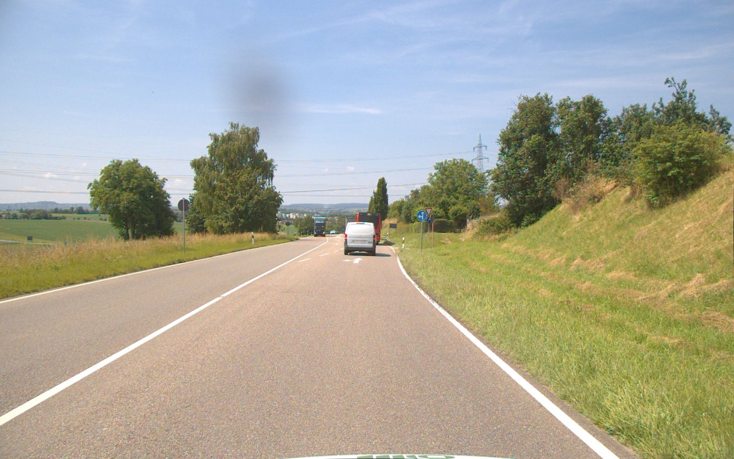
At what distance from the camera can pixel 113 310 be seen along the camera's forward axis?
1119 cm

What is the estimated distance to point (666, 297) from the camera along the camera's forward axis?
1185 centimetres

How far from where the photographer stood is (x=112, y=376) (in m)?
6.40

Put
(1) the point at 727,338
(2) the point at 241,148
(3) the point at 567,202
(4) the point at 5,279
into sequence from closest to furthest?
1. (1) the point at 727,338
2. (4) the point at 5,279
3. (3) the point at 567,202
4. (2) the point at 241,148

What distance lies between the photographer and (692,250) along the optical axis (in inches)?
534

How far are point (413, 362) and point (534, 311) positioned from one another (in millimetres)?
3515

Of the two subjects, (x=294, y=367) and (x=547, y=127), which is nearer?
(x=294, y=367)

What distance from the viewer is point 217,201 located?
79389 mm

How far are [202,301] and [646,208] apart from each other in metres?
13.7

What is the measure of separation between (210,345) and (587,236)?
1555 centimetres

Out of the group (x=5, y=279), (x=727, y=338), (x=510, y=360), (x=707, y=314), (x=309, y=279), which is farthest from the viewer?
(x=309, y=279)

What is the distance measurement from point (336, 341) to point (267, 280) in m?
9.89

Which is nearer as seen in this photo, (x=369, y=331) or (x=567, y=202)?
(x=369, y=331)

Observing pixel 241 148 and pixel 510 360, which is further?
pixel 241 148

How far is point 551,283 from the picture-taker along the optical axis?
1698cm

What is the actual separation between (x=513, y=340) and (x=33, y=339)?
6420 millimetres

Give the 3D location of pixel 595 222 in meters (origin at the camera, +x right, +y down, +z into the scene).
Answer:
(7.85, -0.10, 21.79)

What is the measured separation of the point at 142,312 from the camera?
10822 millimetres

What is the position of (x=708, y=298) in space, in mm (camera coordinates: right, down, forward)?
(5831, 1195, 10718)

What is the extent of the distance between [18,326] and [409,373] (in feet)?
20.8

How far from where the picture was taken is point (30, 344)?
7.83 m

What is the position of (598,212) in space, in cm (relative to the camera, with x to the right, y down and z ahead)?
(833, -48, 2279)

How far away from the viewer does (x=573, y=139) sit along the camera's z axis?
49598mm
